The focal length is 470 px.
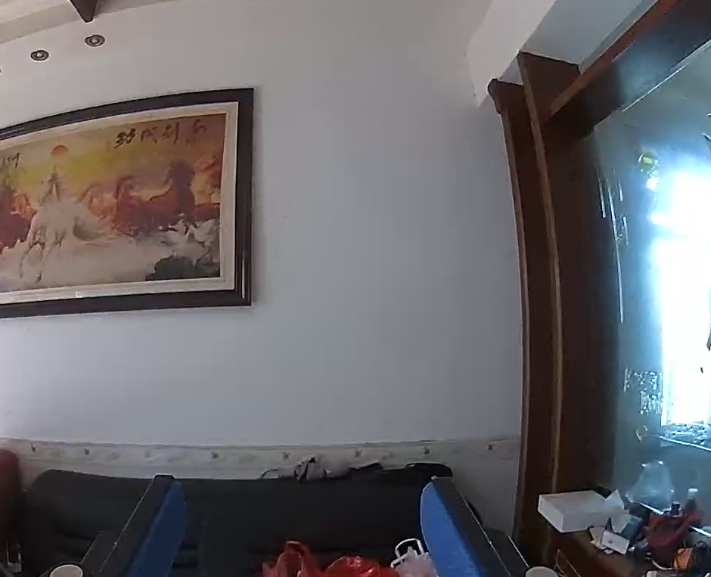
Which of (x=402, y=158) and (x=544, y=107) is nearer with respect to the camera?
(x=544, y=107)

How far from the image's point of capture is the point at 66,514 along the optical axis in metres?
1.409

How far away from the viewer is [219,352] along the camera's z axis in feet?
6.025

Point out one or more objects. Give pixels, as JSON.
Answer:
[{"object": "cluttered cabinet", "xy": [709, 565]}]

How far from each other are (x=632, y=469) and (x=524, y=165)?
1.240 metres

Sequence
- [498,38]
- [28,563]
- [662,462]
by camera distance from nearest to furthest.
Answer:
[662,462]
[28,563]
[498,38]

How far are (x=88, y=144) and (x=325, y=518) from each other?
6.425 ft

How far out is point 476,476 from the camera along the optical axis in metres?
1.871

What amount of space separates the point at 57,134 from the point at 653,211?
250.6 centimetres

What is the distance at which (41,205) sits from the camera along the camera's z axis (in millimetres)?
1801

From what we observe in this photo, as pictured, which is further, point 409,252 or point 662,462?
point 409,252

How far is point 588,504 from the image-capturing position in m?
1.259

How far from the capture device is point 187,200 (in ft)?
6.199

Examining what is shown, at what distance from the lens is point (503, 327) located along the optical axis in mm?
2016

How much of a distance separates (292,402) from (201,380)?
1.278ft

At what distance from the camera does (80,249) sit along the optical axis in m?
1.800

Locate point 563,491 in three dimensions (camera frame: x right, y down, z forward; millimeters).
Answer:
(757, 680, 1413)

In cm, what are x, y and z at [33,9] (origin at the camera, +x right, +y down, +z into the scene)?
(-147.7, -147.2, 157.0)
